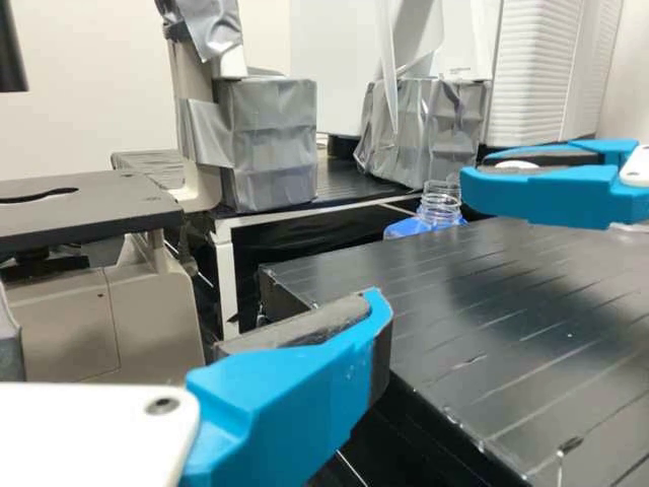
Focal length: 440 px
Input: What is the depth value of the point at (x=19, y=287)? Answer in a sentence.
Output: Looking through the camera, the point at (x=19, y=287) is about 332 mm away.
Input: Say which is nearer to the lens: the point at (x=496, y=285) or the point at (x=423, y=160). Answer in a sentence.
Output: Between the point at (x=496, y=285) and the point at (x=423, y=160), the one closer to the camera is the point at (x=496, y=285).
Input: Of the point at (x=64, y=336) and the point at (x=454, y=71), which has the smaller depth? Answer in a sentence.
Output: Of the two, the point at (x=64, y=336) and the point at (x=454, y=71), the one nearest the camera is the point at (x=64, y=336).
